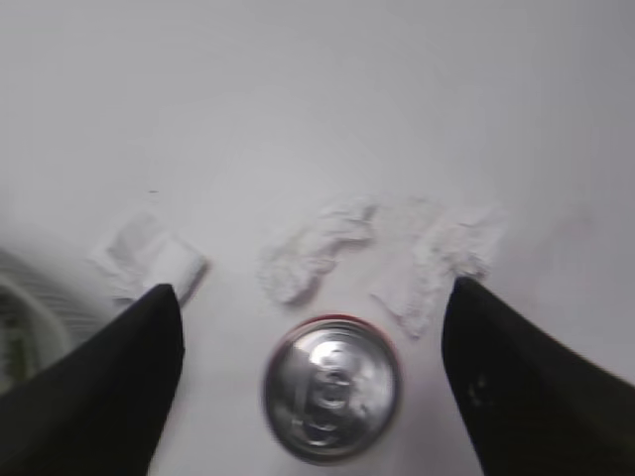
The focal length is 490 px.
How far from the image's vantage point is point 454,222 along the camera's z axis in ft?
1.030

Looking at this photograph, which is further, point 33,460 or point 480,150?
point 480,150

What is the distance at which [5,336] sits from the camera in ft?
0.978

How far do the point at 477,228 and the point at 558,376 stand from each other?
23.8 cm

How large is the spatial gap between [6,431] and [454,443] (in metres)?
0.302

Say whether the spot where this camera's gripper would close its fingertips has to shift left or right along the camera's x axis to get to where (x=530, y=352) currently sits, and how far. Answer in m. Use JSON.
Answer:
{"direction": "right", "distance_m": 0.038}

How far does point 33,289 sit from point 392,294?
235 millimetres

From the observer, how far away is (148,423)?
100mm

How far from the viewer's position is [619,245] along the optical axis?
0.336 metres

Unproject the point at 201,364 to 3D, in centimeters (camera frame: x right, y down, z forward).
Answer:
(-7.8, 9.5, 32.2)

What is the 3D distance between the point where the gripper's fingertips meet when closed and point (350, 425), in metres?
0.083

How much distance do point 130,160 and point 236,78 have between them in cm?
9.7

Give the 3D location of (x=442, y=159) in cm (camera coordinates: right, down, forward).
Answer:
(8.7, -4.3, 34.8)

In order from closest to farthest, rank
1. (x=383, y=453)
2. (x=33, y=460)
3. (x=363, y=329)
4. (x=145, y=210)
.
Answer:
(x=33, y=460) < (x=363, y=329) < (x=383, y=453) < (x=145, y=210)

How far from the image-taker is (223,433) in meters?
0.314

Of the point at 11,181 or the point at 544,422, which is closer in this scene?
the point at 544,422

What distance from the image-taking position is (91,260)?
0.320 m

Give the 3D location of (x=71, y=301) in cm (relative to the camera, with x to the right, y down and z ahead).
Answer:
(-16.6, 5.5, 32.9)

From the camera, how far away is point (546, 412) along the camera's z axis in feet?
0.243

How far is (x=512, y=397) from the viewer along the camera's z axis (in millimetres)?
86

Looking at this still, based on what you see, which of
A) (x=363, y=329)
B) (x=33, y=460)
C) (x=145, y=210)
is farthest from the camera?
(x=145, y=210)

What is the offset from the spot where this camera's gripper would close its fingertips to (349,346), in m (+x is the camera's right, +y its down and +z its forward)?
(0.013, 0.024, 0.069)

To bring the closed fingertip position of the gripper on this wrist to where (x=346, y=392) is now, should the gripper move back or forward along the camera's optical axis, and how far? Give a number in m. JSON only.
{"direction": "forward", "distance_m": 0.066}

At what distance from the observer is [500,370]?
9.1 centimetres

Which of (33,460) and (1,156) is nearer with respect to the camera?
(33,460)

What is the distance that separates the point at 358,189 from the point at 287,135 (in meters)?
0.065

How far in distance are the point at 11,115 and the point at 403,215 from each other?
29.2 cm
